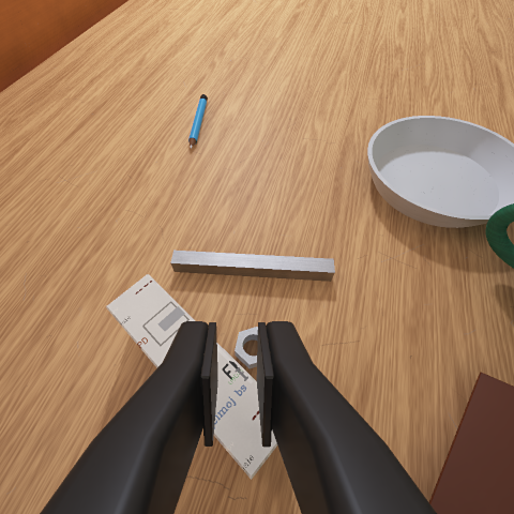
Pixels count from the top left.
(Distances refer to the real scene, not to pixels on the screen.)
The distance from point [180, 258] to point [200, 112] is 179 mm.
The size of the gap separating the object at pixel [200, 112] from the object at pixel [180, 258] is 120 mm.
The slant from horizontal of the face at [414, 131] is 63 deg.
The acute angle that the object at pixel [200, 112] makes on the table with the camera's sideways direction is 87 deg.
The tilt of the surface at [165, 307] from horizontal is 0 deg.
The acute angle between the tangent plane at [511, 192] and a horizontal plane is 61 deg.
